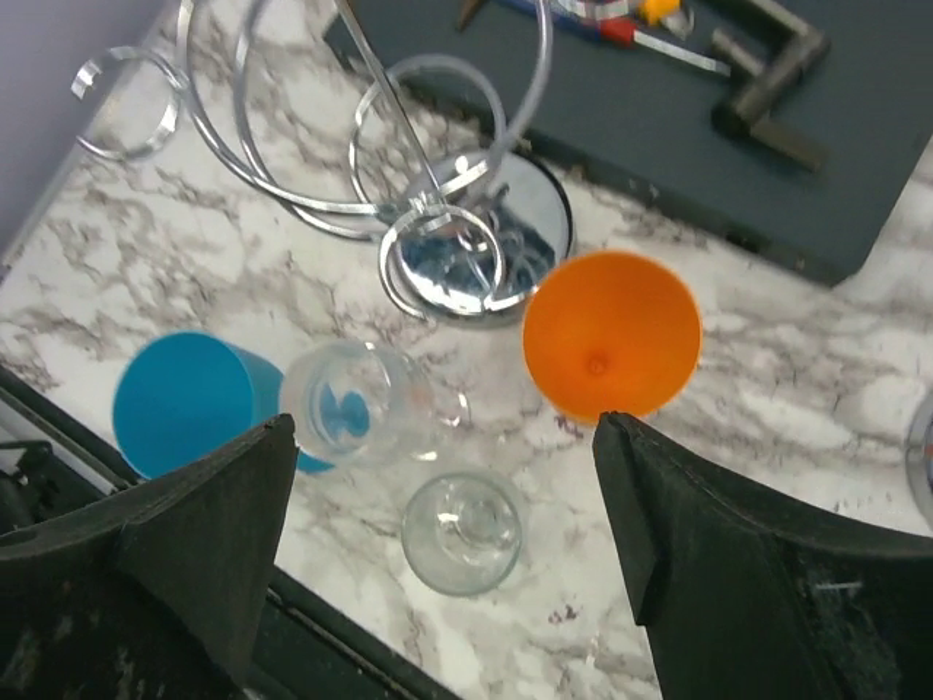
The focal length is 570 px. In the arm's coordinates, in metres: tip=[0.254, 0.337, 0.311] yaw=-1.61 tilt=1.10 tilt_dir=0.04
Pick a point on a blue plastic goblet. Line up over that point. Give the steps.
Blue plastic goblet: at (185, 416)
Going straight down, the gripper lands at: (531, 466)
Offset right in the picture ≈ -0.195 m
Offset up in the picture ≈ 0.028 m
Picture right, in the arm's axes = (cos(yaw), sin(yaw)) = (cos(-1.61), sin(-1.61)) = (-0.039, -0.999)
Picture up, in the arm's axes = (-sin(yaw), cos(yaw)) = (0.999, -0.039)
Move = offset right · picture right + offset up · picture up = -0.195 · (-0.039, -0.999) + 0.028 · (0.999, -0.039) = (0.036, 0.194) m
Target = tip + move = (0.254, 0.337) + (0.036, 0.194) = (0.290, 0.531) m
Distance to move = √(0.036² + 0.194²) = 0.197 m
Lined up before moving (within 0.02 m)? 0.197 ≥ 0.02, so no
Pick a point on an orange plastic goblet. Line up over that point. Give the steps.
Orange plastic goblet: at (613, 333)
Going straight down, the gripper lands at: (531, 466)
Offset right in the picture ≈ 0.059 m
Offset up in the picture ≈ 0.075 m
Picture right, in the arm's axes = (cos(yaw), sin(yaw)) = (cos(-1.61), sin(-1.61)) = (-0.039, -0.999)
Picture up, in the arm's axes = (-sin(yaw), cos(yaw)) = (0.999, -0.039)
Move = offset right · picture right + offset up · picture up = 0.059 · (-0.039, -0.999) + 0.075 · (0.999, -0.039) = (0.073, -0.062) m
Target = tip + move = (0.254, 0.337) + (0.073, -0.062) = (0.327, 0.275) m
Distance to move = √(0.073² + (-0.062)²) = 0.096 m
Lined up before moving (within 0.02 m)? 0.096 ≥ 0.02, so no
